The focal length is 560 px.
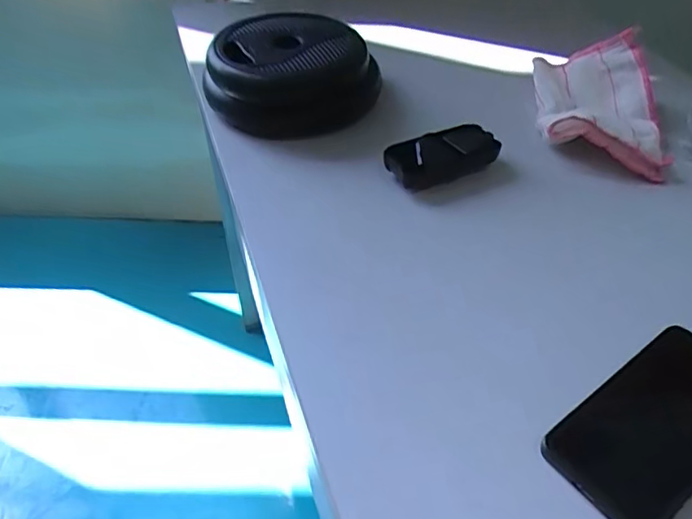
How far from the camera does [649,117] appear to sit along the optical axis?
59.5 cm

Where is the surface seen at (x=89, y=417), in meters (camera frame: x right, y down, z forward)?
(-0.533, 0.329, 1.175)

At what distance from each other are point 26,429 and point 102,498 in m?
0.27

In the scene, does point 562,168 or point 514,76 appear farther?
point 514,76

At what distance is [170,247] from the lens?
156.6cm

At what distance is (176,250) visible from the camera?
1.56 meters

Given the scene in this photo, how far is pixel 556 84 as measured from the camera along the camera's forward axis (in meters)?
0.64

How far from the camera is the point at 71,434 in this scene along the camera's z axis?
1189 millimetres

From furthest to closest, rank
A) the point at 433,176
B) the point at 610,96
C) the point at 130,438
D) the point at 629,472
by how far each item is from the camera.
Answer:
1. the point at 130,438
2. the point at 610,96
3. the point at 433,176
4. the point at 629,472

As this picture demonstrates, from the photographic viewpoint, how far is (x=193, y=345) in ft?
4.33

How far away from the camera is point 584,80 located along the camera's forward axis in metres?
0.62

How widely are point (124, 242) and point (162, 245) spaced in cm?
10.5

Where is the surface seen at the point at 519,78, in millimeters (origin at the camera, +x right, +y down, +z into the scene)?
(220, -230, 698)

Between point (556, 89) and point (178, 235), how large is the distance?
1.19m

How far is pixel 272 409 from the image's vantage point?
1.18m

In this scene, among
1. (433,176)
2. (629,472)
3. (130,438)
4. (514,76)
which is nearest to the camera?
(629,472)

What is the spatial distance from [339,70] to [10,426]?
3.562 ft

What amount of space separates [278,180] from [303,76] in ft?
0.44

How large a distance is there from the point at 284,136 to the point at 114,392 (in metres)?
0.86

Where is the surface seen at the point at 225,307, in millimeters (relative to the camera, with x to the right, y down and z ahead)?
(-299, 119, 1387)

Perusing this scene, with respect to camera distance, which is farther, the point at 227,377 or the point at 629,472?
the point at 227,377

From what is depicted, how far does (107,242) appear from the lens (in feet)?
5.15

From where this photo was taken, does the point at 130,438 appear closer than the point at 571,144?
No
